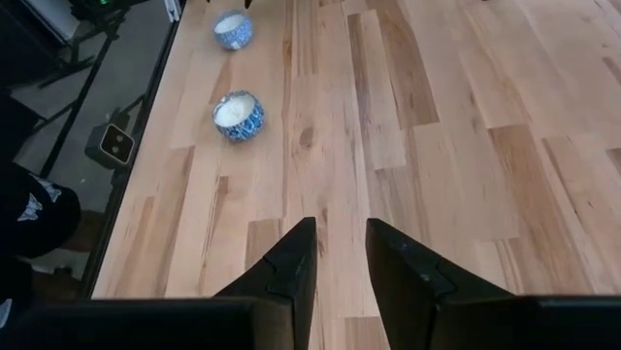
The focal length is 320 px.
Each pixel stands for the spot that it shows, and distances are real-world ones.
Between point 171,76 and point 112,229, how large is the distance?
0.262 meters

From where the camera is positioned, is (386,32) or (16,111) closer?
(386,32)

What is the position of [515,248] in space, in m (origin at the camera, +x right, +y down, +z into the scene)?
(0.173, 0.063, 0.270)

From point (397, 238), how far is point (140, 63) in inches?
24.29

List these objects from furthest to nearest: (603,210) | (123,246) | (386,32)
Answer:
(386,32)
(123,246)
(603,210)

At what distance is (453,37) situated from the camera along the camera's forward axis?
40.6cm

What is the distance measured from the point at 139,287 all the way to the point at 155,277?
0.021 m

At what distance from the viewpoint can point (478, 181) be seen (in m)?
0.306

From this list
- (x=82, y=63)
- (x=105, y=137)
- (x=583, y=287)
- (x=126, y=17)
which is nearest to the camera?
(x=583, y=287)

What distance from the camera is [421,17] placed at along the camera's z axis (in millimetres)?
439

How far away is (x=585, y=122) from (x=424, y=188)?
17.1 cm

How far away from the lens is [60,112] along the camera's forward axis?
2079 mm

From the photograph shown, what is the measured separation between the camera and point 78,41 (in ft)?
8.251

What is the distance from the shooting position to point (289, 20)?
50.9 cm

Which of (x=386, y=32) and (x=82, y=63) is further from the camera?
(x=82, y=63)

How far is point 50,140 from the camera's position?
1.949 m

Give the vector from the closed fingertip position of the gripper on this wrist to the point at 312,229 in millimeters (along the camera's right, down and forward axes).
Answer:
(-12, -2, -15)

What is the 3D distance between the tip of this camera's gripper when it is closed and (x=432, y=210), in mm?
220

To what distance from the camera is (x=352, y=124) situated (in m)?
0.377

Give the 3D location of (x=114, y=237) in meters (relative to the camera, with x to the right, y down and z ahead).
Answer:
(-0.246, 0.076, 0.380)

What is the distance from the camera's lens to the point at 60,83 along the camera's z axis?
2.259m

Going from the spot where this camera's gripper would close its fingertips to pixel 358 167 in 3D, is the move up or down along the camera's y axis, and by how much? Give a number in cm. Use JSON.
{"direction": "up", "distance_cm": 2.7}

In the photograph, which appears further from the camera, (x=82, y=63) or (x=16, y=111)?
(x=82, y=63)

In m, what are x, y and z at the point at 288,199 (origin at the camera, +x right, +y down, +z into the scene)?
(-0.030, 0.027, 0.348)

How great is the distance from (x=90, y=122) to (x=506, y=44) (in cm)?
228.5

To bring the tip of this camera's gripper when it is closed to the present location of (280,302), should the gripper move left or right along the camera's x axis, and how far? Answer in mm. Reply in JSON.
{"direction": "left", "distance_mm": 16}

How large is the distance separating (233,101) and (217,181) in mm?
103
